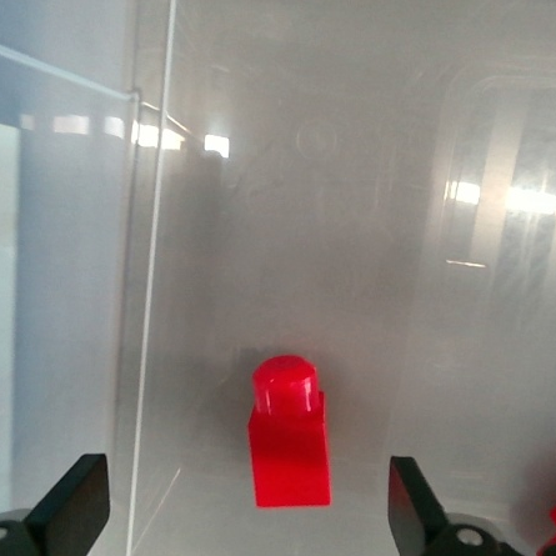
Tell me the width of the red block @ (287,431) in the real world. Give it in cm.

Around 3.1 centimeters, I'd say.

Looking at this picture, how long is the red block @ (287,431) in cm?

6.0 centimeters, roughly.

